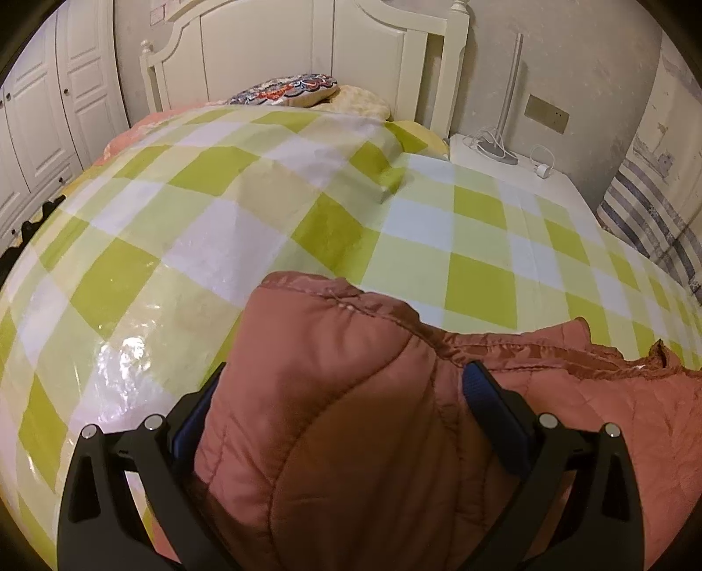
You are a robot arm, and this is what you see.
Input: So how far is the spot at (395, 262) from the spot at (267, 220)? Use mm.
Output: ~93 mm
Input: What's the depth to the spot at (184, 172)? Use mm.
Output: ~164 mm
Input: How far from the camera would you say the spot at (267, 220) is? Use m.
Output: ~0.16 m
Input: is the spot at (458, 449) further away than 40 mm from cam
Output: yep
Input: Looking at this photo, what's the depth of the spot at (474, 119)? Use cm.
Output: ~75 cm
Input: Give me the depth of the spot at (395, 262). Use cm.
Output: ~19 cm
